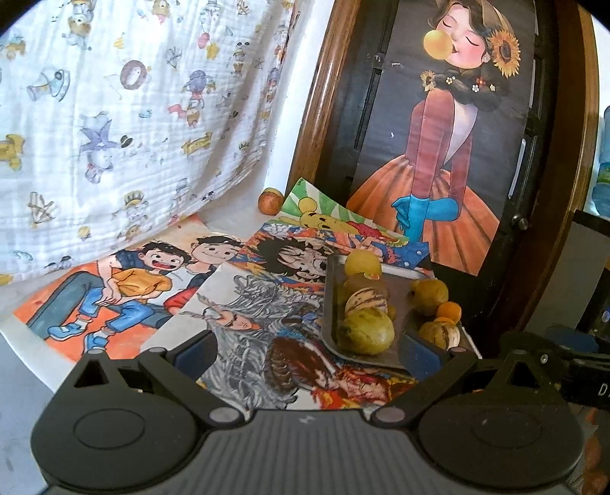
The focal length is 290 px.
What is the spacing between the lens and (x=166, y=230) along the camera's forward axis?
1.387ft

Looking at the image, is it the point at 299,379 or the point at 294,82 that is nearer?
the point at 299,379

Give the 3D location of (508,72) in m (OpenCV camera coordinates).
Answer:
(0.778, -0.741, 0.685)

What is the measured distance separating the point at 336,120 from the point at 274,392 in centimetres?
95.1

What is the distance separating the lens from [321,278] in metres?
0.453

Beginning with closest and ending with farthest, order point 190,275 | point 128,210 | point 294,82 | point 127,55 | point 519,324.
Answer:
point 127,55, point 128,210, point 190,275, point 294,82, point 519,324

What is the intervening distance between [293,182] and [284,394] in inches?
27.11

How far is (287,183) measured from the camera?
2.645 ft

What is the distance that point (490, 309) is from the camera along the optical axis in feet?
3.321

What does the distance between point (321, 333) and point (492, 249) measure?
3.214ft

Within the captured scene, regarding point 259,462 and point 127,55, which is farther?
point 127,55

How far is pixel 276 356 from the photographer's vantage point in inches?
9.67

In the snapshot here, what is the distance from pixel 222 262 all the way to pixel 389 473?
402 mm

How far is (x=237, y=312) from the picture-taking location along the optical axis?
306 millimetres

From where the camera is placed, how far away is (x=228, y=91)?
15.27 inches

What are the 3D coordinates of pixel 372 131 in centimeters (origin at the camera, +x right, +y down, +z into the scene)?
(23.3, -46.7, 90.1)

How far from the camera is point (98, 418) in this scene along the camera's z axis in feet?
0.150

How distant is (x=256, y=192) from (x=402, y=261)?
453mm

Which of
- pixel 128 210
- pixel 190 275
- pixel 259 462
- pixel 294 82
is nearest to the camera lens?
pixel 259 462

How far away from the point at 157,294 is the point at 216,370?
0.454 ft

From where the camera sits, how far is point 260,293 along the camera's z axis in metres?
0.353

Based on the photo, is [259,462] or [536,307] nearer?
[259,462]

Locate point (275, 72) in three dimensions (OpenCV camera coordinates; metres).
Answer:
(-0.071, -0.440, 0.539)
